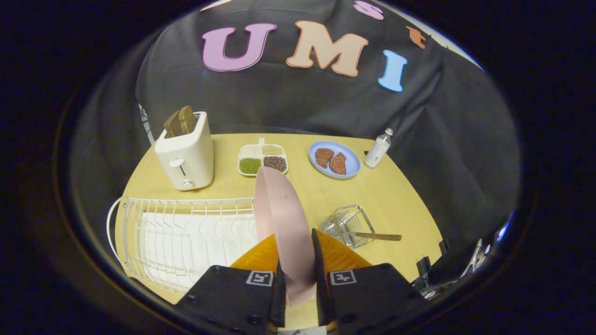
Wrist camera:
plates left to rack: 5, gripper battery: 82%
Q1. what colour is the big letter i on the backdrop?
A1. it's light blue.

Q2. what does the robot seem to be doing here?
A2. putting a plate in the rack

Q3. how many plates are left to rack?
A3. 5 plates

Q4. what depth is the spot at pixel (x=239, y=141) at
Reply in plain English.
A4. I'd estimate 579 millimetres.

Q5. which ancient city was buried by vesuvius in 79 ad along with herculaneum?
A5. pompeii

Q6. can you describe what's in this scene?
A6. a gripper is holding a pink plate over a light wooden table, next to a white dish rack. there's also a white toaster with bread in it, a divided dish of small food bits, a blue plate with brown pieces on it, a wire basket and a bottle. behind the table is a dark cloth with big colourful letters on it.

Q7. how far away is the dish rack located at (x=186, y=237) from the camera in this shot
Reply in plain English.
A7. I'd say 246 millimetres.

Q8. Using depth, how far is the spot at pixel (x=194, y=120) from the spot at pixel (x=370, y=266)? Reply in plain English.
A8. Straight line: 476 millimetres.

